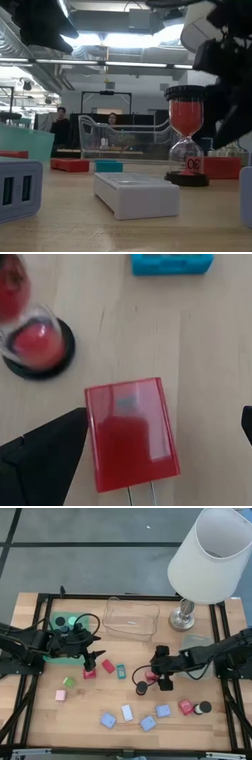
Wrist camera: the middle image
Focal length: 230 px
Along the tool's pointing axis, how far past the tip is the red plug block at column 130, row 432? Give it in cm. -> 0.9 cm
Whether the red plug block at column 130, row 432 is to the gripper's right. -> no
